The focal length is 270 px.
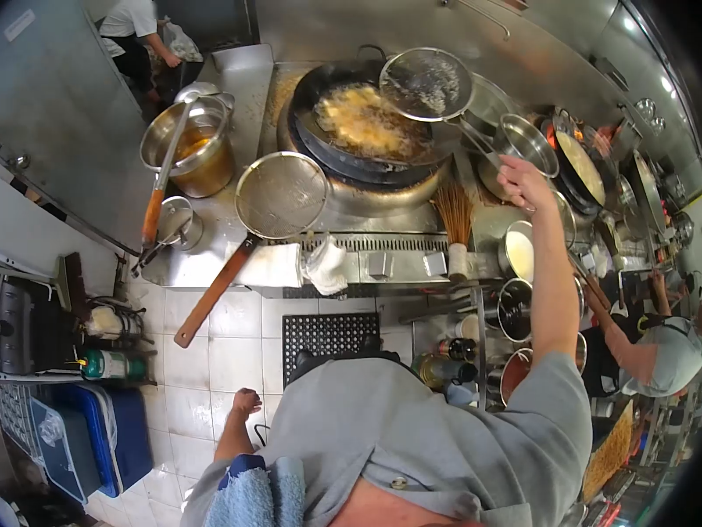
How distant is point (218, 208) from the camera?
2.092 ft

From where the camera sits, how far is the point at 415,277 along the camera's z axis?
649 mm

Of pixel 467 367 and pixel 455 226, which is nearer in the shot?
pixel 455 226

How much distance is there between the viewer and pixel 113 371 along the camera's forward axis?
77.1 centimetres

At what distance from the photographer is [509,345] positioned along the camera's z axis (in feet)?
2.15

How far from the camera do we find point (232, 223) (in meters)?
0.63

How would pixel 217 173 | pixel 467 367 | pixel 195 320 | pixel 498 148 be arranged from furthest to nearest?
pixel 467 367, pixel 498 148, pixel 217 173, pixel 195 320

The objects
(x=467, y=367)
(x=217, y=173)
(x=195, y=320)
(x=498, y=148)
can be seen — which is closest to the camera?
(x=195, y=320)

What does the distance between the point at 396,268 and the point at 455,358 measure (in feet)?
1.98

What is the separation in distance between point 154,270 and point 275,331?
788mm

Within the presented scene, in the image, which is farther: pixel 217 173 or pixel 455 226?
pixel 455 226

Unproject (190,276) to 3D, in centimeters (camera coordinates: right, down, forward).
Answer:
(-39.2, 3.2, 57.7)

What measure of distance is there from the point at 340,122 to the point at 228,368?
1211 mm

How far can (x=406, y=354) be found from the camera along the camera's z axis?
4.064 ft

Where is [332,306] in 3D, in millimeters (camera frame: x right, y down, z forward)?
(-91, 213, 1334)

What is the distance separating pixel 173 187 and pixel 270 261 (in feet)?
1.20

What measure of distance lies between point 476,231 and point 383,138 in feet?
1.30

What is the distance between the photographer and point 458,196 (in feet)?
2.31

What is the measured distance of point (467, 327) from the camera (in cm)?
114.2

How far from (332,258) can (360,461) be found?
41.9cm

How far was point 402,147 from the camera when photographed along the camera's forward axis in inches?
24.22

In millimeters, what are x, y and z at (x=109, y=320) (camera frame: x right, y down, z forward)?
(-1078, 257, 827)

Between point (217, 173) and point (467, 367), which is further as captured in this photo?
point (467, 367)
